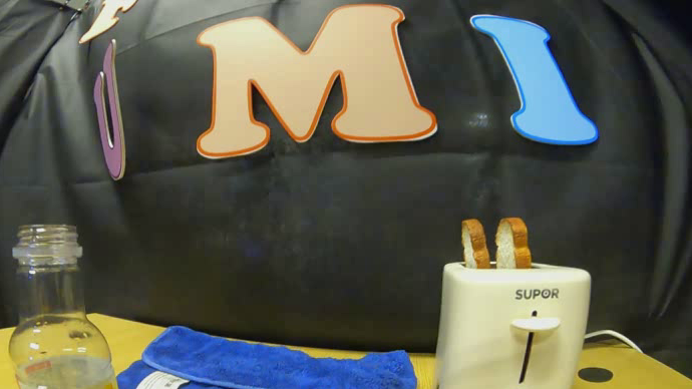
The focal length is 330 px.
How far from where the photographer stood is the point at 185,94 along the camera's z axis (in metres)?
0.534

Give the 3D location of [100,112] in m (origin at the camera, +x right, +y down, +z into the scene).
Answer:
(-0.561, -0.263, 0.587)

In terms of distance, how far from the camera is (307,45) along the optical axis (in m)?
0.503

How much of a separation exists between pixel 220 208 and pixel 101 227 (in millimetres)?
332

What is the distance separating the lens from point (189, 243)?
505 millimetres

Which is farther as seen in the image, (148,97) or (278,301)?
(148,97)

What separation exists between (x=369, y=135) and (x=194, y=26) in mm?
498

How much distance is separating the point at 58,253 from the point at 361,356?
1.434 feet

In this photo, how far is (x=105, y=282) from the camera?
54.2 centimetres

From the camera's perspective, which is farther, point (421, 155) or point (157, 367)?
point (421, 155)

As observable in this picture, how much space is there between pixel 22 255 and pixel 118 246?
54.3cm

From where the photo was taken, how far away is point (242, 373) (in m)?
0.279

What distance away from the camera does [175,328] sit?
37.9 centimetres

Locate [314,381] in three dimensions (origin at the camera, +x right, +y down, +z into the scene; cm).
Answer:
(-2.4, 20.5, 26.1)

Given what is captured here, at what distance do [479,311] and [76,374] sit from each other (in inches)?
10.79

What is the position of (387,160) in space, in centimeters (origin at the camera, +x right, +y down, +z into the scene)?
(6.1, -5.6, 46.3)

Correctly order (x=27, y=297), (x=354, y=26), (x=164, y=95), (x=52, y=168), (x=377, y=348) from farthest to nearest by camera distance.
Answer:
(x=52, y=168)
(x=164, y=95)
(x=354, y=26)
(x=377, y=348)
(x=27, y=297)

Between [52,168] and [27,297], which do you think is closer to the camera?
[27,297]

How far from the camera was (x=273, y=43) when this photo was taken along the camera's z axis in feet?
1.659

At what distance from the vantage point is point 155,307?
1.688 feet

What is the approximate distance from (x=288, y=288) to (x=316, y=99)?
0.338 meters

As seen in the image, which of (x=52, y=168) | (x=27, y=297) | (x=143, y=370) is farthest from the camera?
(x=52, y=168)

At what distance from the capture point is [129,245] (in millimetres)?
533
